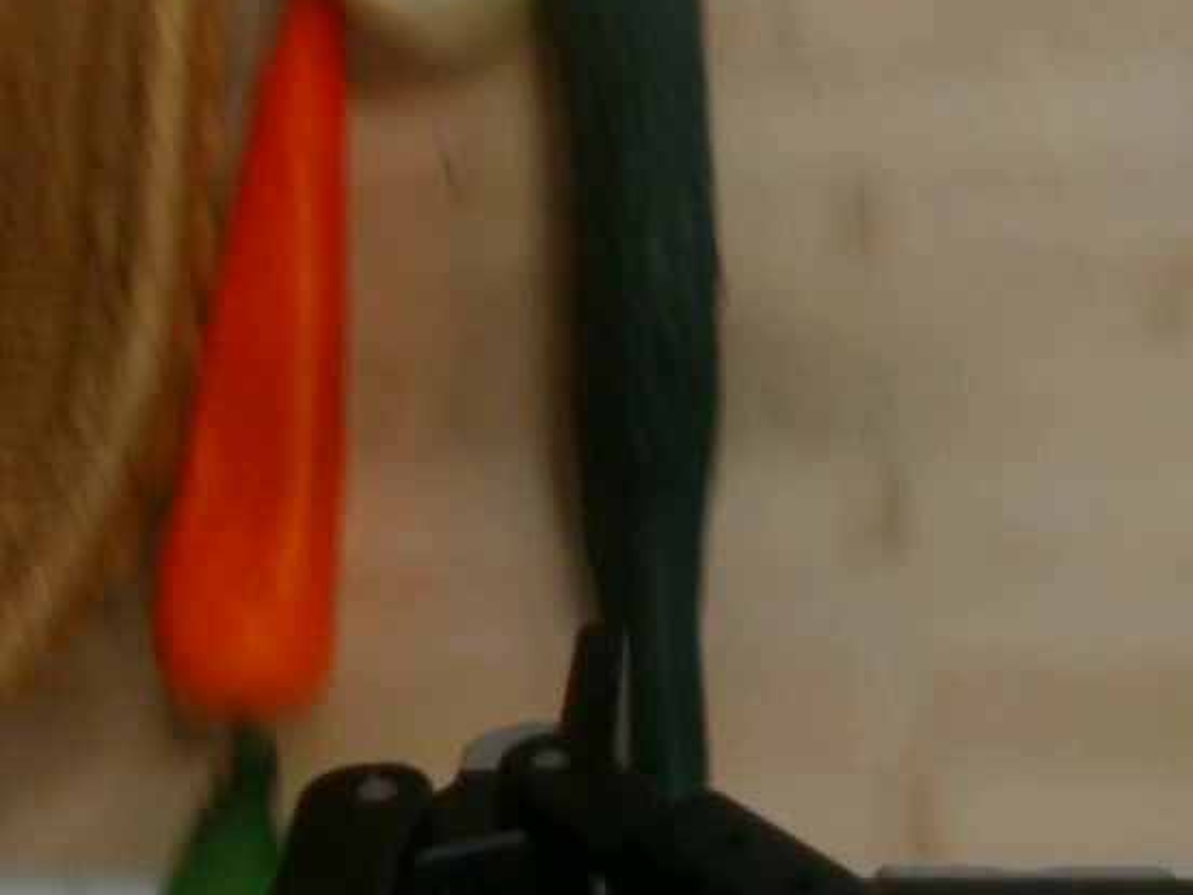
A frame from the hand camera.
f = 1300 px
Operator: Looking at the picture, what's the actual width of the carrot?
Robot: 0.034 metres
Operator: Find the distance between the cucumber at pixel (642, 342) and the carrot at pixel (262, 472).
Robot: 0.099 metres
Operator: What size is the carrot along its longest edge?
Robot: 0.183 metres
